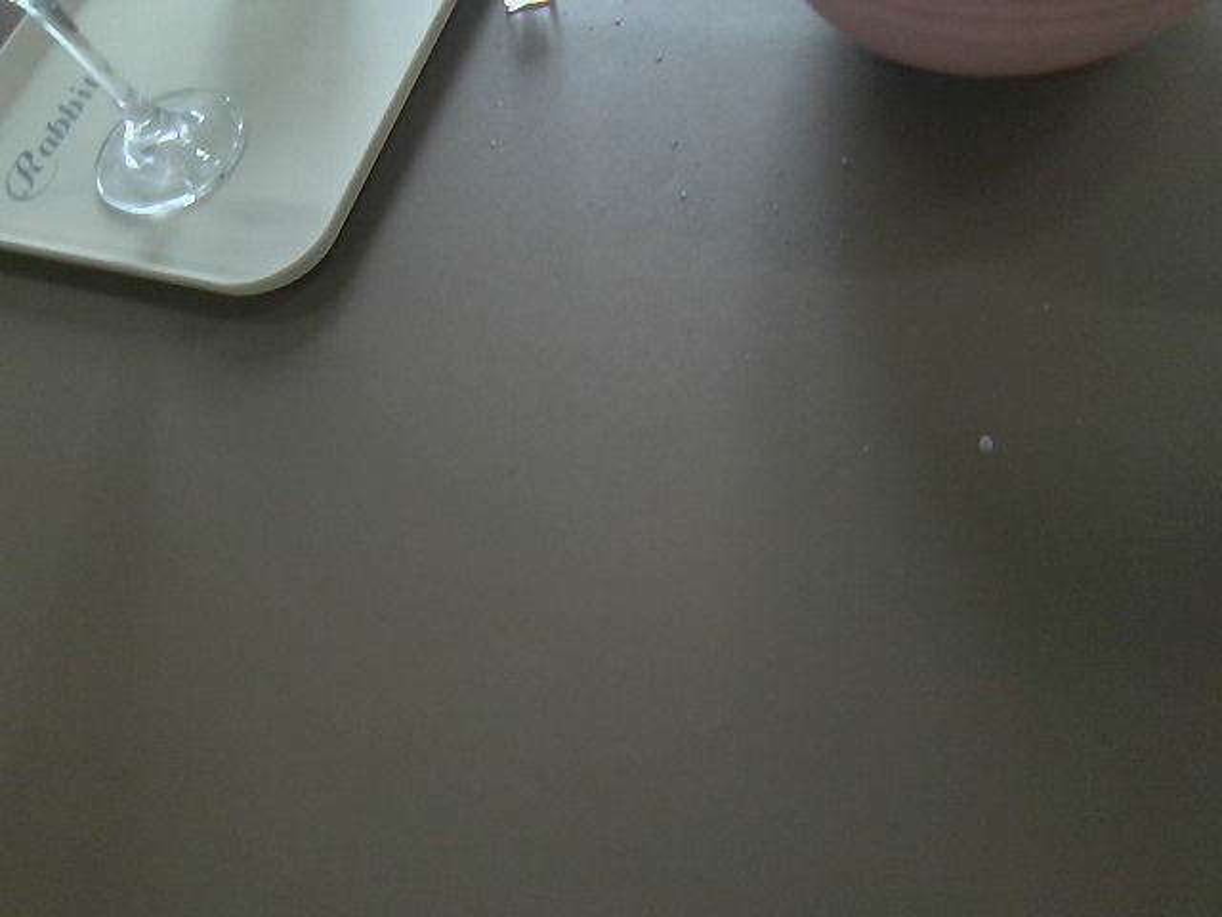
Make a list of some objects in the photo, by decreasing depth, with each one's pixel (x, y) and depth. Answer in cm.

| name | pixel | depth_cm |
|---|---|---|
| white serving tray | [319, 86] | 40.6 |
| clear wine glass | [167, 153] | 39.4 |

